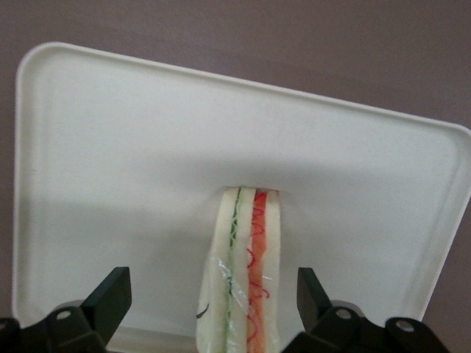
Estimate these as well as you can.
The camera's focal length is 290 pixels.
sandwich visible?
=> Yes
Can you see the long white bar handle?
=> No
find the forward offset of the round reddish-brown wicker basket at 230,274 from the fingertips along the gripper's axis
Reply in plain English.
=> I can't tell, because I don't see any round reddish-brown wicker basket.
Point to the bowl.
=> I don't see the bowl anywhere in the frame.
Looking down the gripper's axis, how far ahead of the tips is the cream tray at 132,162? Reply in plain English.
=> Ignoring sideways offset, the cream tray at 132,162 is ahead of the fingertips along the gripper's axis by 84 millimeters.
